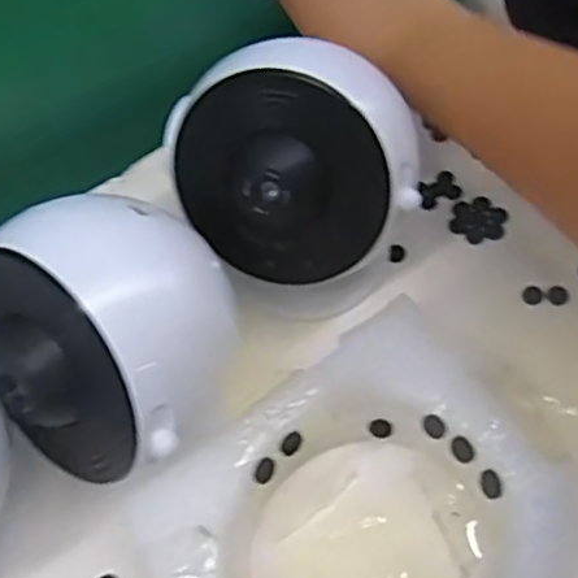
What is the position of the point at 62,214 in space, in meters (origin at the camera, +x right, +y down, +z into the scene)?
(-0.083, -0.028, 0.293)

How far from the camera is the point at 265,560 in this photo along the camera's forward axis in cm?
33.3

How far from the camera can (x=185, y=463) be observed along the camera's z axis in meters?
0.319

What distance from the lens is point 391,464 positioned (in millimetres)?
352

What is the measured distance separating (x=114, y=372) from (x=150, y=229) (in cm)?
5.5

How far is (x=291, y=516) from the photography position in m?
0.343

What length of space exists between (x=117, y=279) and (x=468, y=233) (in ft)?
0.670

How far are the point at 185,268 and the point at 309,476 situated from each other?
0.369ft

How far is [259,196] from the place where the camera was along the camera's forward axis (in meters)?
0.325

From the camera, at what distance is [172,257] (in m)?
0.295

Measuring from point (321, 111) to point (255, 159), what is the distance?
3.3cm

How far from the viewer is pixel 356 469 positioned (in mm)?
353

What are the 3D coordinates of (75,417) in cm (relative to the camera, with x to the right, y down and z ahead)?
(-7.7, 4.5, 29.9)

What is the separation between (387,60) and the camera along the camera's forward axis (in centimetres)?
35.7

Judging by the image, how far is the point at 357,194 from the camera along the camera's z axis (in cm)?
32.5

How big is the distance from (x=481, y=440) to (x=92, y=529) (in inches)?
6.81

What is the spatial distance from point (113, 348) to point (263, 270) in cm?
10.4

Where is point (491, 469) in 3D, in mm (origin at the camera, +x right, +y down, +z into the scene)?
(77, 67, 313)
